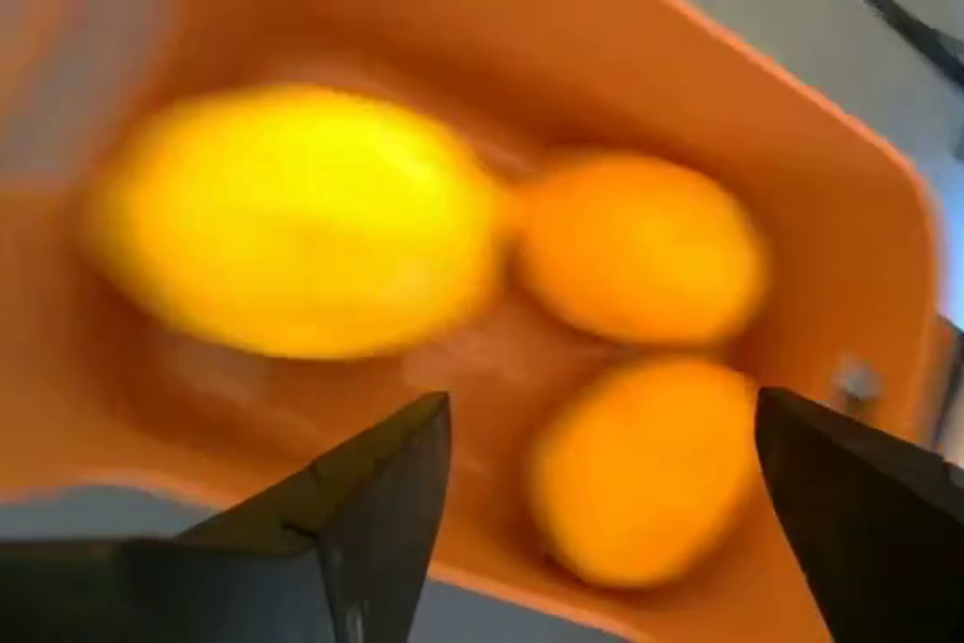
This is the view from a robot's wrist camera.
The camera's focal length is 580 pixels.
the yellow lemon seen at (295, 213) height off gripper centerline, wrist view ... up 3.4 cm
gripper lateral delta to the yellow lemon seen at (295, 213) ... left 6.4 cm
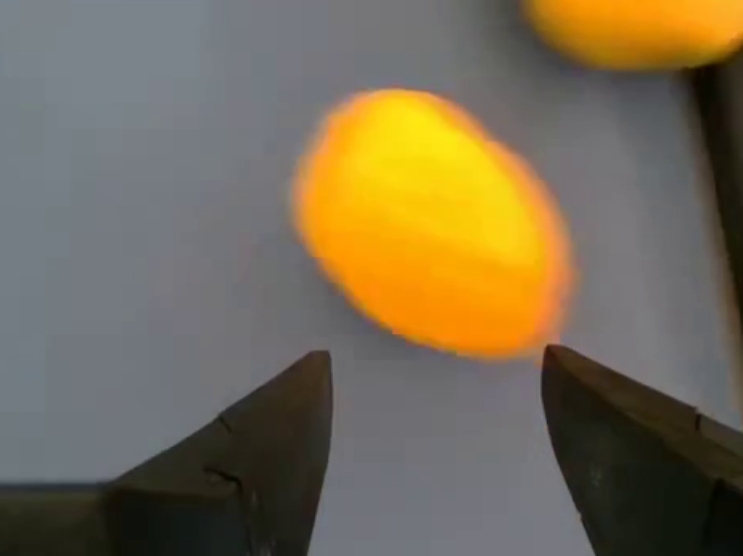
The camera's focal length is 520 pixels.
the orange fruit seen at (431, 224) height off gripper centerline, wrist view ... up 2.7 cm
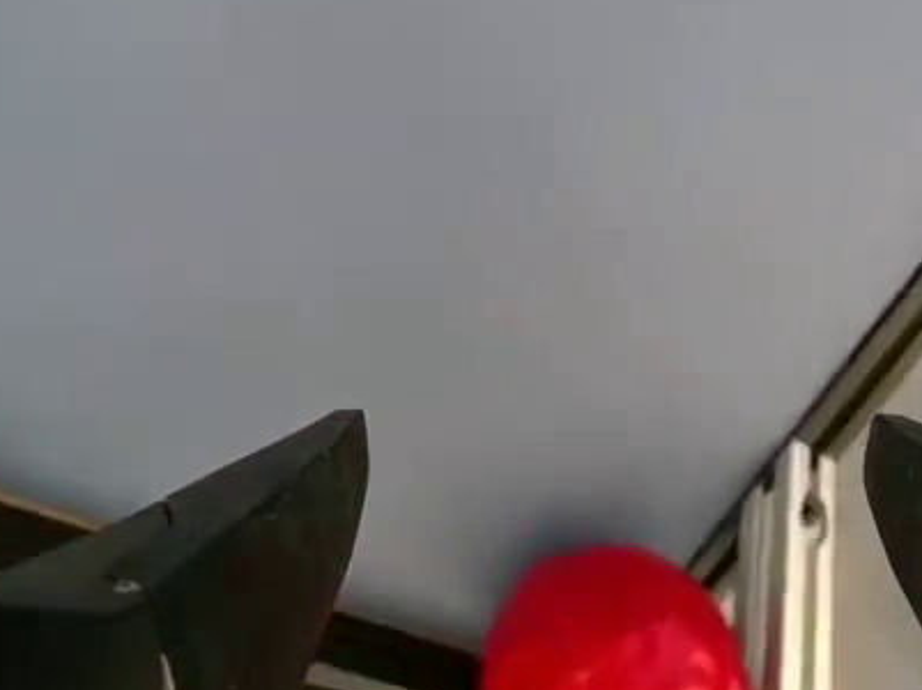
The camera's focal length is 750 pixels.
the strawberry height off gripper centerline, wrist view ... down 7.8 cm
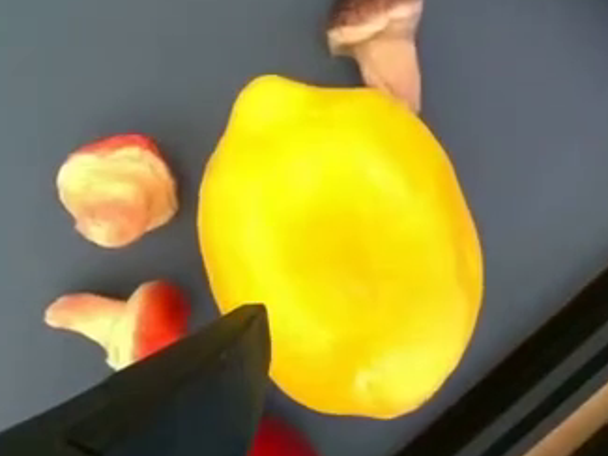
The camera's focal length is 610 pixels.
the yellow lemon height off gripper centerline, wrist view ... up 0.8 cm
